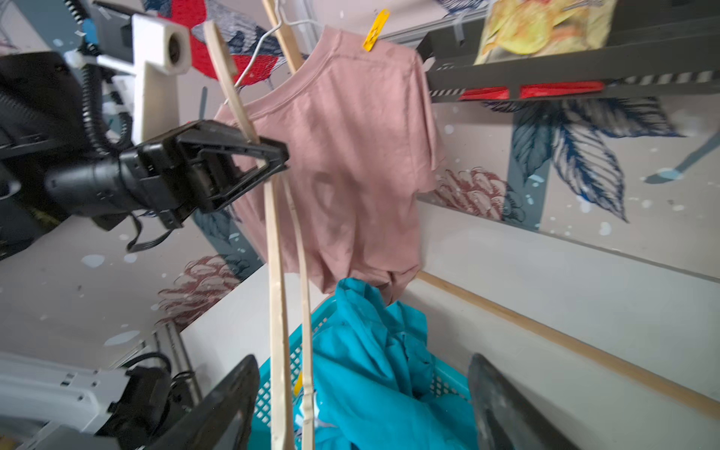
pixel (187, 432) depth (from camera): 6.4 centimeters.
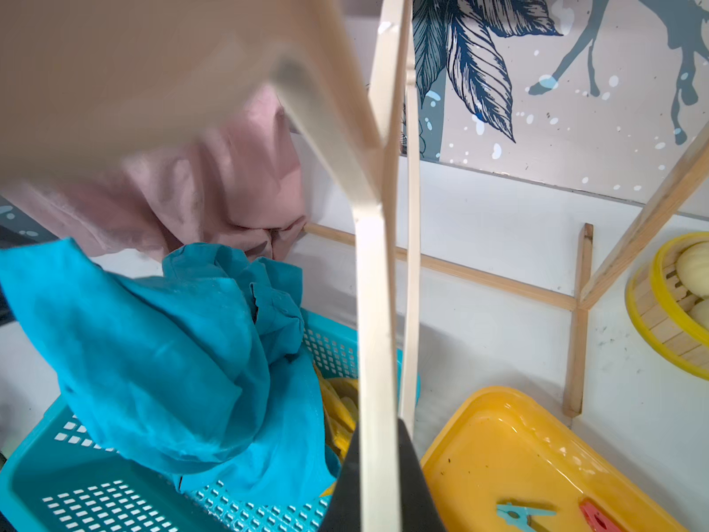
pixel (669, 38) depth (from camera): 35.5 centimeters.
